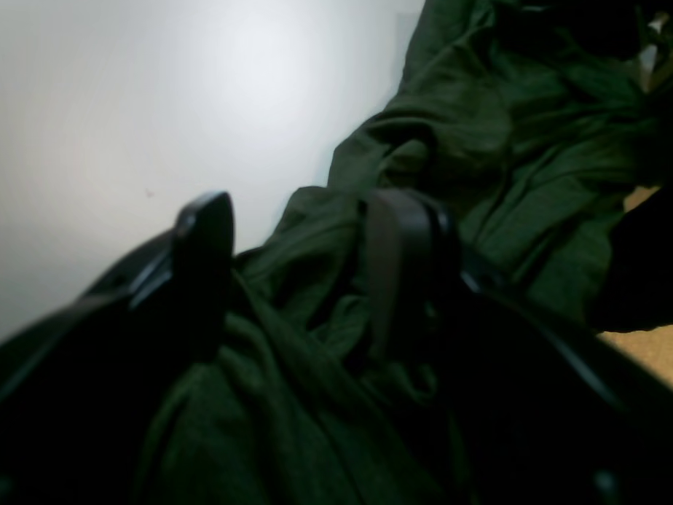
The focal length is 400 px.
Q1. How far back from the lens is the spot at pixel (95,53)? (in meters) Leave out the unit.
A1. 0.266

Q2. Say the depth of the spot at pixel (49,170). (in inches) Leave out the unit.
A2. 9.0

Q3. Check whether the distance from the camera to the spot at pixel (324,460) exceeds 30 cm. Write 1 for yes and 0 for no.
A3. 0

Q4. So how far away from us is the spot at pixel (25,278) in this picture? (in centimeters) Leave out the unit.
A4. 20.6

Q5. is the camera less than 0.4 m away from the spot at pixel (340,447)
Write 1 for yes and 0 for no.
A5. 1

